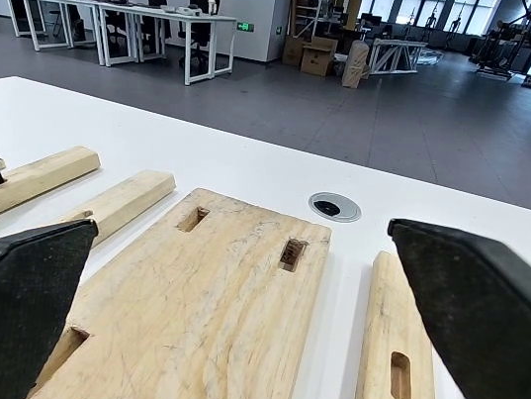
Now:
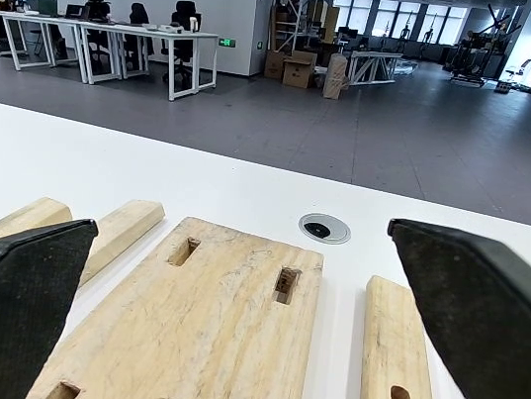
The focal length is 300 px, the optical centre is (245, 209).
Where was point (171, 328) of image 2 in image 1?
[178, 286]
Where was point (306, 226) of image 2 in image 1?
[315, 203]
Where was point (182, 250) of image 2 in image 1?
[191, 218]
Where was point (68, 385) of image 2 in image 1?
[78, 330]
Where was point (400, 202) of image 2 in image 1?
[413, 186]
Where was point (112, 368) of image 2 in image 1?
[120, 317]
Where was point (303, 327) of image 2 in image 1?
[306, 292]
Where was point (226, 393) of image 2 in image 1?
[228, 346]
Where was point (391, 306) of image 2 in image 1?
[396, 280]
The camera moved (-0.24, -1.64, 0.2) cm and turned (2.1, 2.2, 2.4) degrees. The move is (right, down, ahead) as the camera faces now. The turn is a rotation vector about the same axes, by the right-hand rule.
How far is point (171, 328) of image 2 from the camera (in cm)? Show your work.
Match in image 1: (178, 286)
Lens distortion: small
Without the rotation = (178, 286) rotated by (-2.1, -2.2, -2.4) degrees = (169, 302)
Shift in y = 302 − 328 = -26 px
Pixels from centre = 302 − 209 = 93 px
Depth = (focal length × move down − pixels from centre × move ahead) / shift = (300 × (-1.64) − 93 × 0.2) / (-26) = (-492 − 18.6) / (-26) = -510.6 / (-26) = 19.6 cm
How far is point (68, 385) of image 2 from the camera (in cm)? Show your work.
Match in image 1: (78, 330)
Lens distortion: small
Without the rotation = (78, 330) rotated by (-2.1, -2.2, -2.4) degrees = (65, 353)
Shift in y = 353 − 385 = -32 px
Pixels from centre = 353 − 209 = 144 px
Depth = (focal length × move down − pixels from centre × move ahead) / shift = (300 × (-1.64) − 144 × 0.2) / (-32) = (-492 − 28.8) / (-32) = -520.8 / (-32) = 16.3 cm
